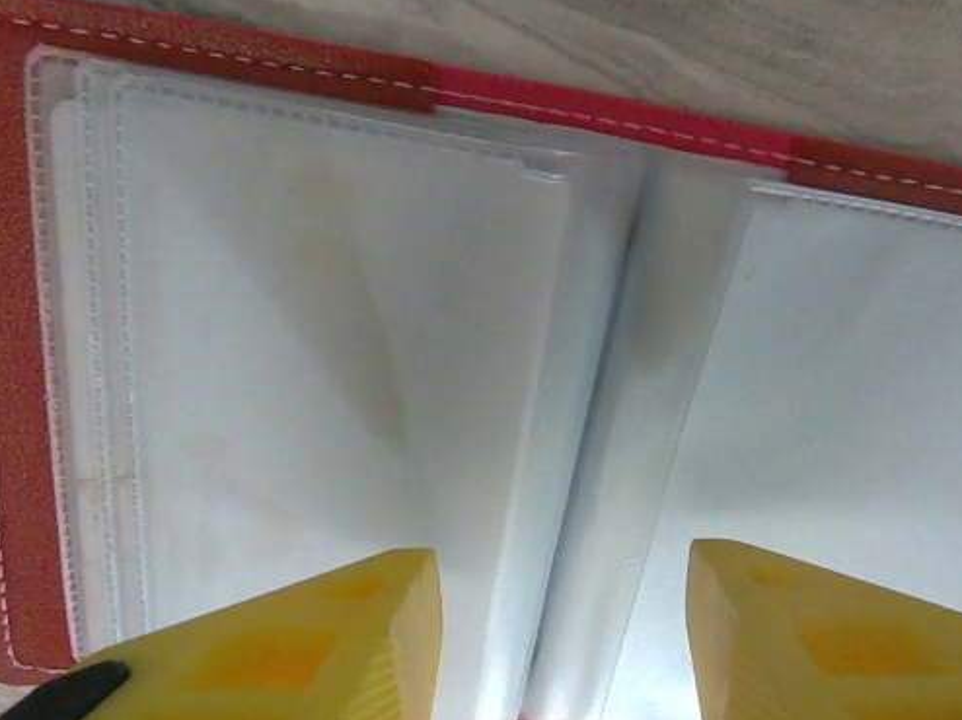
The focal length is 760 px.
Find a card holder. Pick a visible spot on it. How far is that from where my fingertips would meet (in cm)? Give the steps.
Where the fingertips would meet: at (564, 580), depth ≈ 9.3 cm
Card holder: at (326, 316), depth ≈ 9.5 cm
Ahead = object depth - fingertip depth = 9.5 - 9.3 = 0.2 cm
Right of the fingertips ≈ -3.0 cm
Down from the fingertips ≈ -3.3 cm
Straight-line distance = √(ahead² + right² + down²) = √(0.2² + (-3.0)² + (-3.3)²) = 4.5 cm
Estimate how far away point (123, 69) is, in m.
0.087
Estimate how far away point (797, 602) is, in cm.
7.3
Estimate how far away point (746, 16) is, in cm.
8.7
